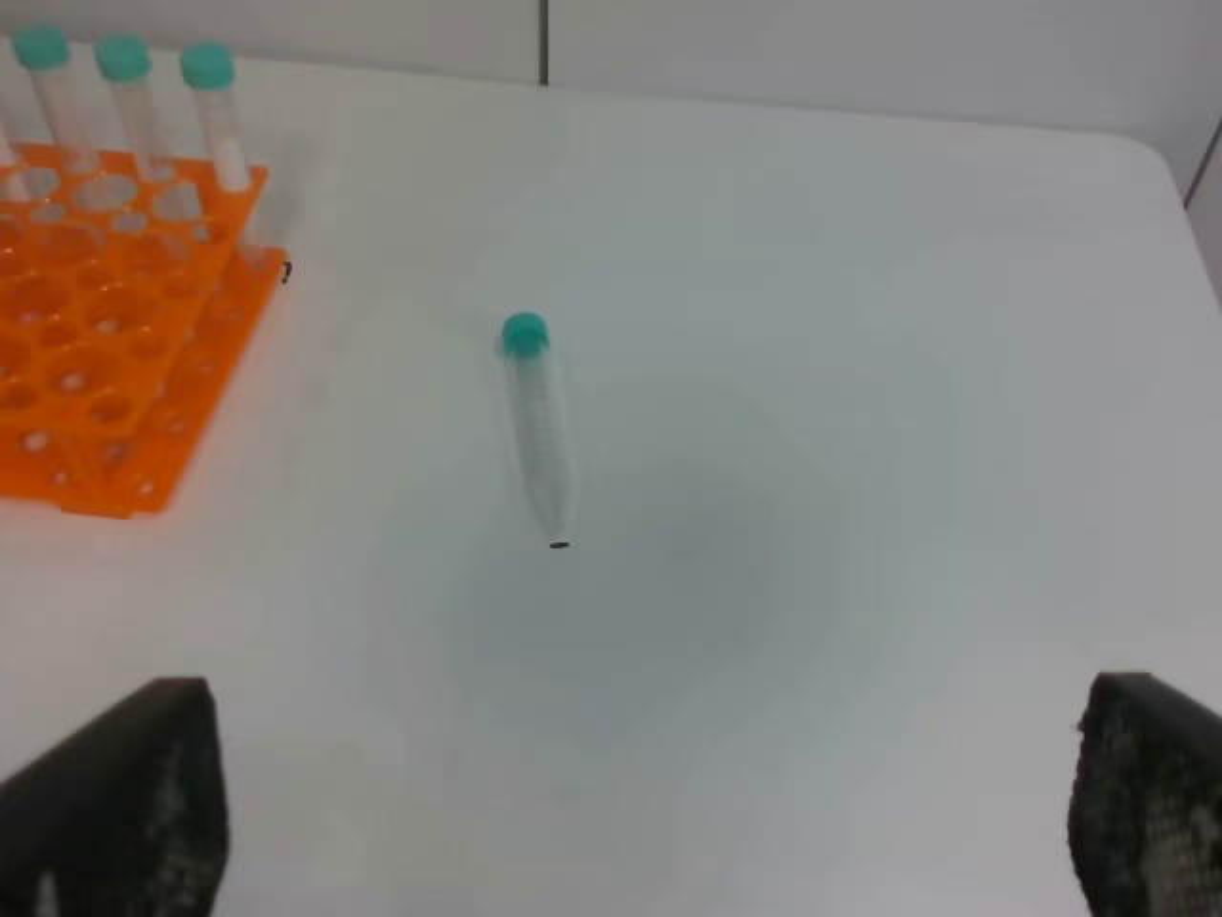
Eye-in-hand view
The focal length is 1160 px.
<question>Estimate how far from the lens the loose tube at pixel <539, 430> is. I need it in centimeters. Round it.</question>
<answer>51 centimeters</answer>
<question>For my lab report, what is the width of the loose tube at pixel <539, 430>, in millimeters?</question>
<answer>23 millimeters</answer>
